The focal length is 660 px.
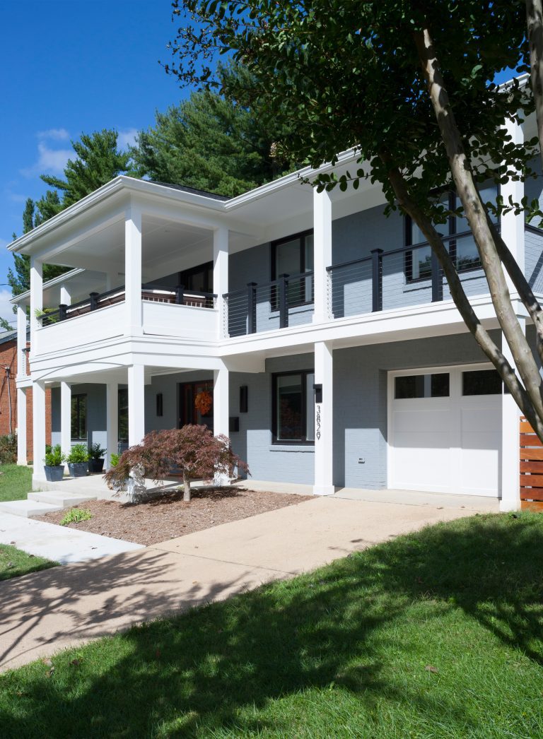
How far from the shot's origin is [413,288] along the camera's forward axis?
41.6 feet

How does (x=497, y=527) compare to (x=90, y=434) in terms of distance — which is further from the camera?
(x=90, y=434)

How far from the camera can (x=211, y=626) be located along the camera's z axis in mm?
5426

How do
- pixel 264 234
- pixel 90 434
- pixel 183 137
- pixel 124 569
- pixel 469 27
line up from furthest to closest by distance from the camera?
pixel 183 137
pixel 90 434
pixel 264 234
pixel 124 569
pixel 469 27

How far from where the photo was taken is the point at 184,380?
1845cm

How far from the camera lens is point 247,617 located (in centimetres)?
555

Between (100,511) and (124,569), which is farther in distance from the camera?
(100,511)

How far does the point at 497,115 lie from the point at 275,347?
31.1ft

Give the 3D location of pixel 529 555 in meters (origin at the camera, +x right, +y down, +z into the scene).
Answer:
(2.66, 1.92, 6.76)

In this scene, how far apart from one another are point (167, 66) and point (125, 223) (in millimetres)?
9602

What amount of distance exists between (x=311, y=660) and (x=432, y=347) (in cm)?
858

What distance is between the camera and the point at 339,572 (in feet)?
22.2

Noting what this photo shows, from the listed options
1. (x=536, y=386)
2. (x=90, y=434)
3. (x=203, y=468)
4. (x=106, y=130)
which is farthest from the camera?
(x=106, y=130)

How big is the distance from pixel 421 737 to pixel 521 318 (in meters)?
7.47

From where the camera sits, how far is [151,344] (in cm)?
1384

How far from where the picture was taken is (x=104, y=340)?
47.4ft

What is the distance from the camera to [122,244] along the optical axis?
55.9 feet

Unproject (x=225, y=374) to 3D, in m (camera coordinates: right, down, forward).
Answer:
(-1.05, 0.11, 15.06)

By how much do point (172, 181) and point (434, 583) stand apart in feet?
82.2

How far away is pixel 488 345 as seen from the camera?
3.09 meters

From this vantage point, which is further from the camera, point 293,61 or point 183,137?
point 183,137

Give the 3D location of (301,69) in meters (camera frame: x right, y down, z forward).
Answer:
(0.20, -2.02, 4.42)

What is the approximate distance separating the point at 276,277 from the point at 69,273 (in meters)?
8.87
